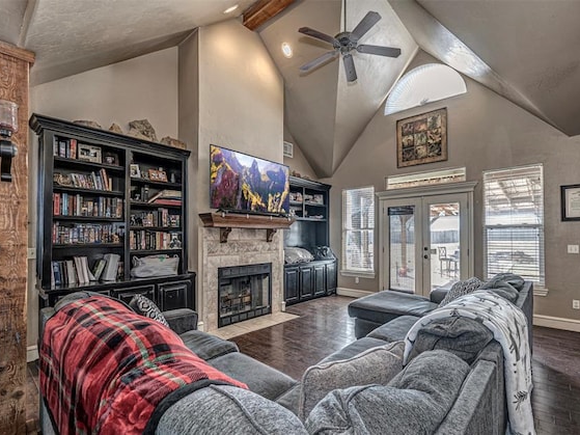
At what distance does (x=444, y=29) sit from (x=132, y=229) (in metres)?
4.59

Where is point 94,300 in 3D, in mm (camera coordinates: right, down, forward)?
(-1038, 442, 1701)

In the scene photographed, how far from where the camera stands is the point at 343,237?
7.00 metres

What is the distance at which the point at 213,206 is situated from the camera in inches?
174

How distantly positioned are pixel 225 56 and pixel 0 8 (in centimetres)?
291

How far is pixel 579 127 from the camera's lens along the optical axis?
421 centimetres

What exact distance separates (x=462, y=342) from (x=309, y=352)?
8.06ft

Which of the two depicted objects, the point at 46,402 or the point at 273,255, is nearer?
the point at 46,402

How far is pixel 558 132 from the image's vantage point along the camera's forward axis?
4503 millimetres

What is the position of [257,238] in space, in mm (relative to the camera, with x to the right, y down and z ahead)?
(-522, 337, 5190)

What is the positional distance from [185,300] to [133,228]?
1105 millimetres

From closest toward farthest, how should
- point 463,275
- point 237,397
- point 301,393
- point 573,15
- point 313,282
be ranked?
point 237,397
point 301,393
point 573,15
point 463,275
point 313,282

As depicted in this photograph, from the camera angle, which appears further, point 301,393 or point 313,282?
point 313,282

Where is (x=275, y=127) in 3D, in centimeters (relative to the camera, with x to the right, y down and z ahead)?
(-25, -158, 558)

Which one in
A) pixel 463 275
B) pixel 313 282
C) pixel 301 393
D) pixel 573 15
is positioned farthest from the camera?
pixel 313 282

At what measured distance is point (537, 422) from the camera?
7.52 ft

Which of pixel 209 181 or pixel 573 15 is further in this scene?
pixel 209 181

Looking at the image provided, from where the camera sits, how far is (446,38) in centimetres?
421

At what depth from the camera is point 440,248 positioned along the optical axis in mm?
5537

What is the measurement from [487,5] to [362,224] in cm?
421

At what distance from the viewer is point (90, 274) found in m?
3.53

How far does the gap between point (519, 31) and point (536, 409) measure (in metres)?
3.55

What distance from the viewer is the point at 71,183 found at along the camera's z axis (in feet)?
11.1
